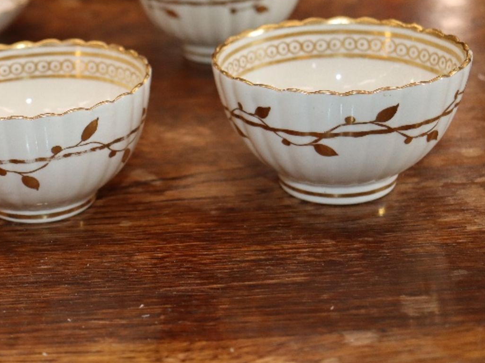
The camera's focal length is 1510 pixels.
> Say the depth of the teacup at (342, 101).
536 mm
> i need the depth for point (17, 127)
545 mm
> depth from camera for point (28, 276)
546 mm
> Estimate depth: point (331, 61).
618 mm
